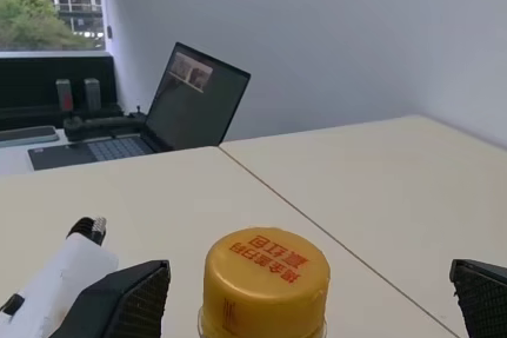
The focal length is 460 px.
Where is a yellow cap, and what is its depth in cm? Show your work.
Pixel: (265, 274)
Opposite edges: (204, 292), (324, 303)
Size in pixels = √((324 − 204)² + (303 − 292)²) = 121 px
Real size ≈ 2.3 cm
Depth = focal length × real size / size in pixels = 460 × 2.3 / 121 = 8.7 cm
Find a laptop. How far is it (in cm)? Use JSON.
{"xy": [200, 92], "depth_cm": 87.9}
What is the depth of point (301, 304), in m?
0.08
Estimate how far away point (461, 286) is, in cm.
9.9
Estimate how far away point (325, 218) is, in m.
0.46
